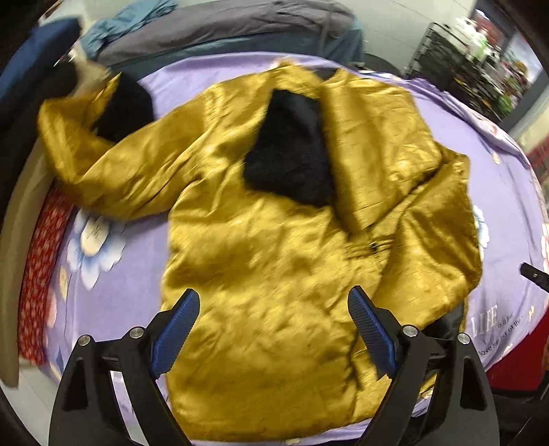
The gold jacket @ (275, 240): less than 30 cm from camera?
yes
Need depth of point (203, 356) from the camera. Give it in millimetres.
172 mm
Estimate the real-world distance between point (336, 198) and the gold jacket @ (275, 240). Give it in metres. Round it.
0.08 m
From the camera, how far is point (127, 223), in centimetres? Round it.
23 cm
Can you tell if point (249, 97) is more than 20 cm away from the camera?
yes
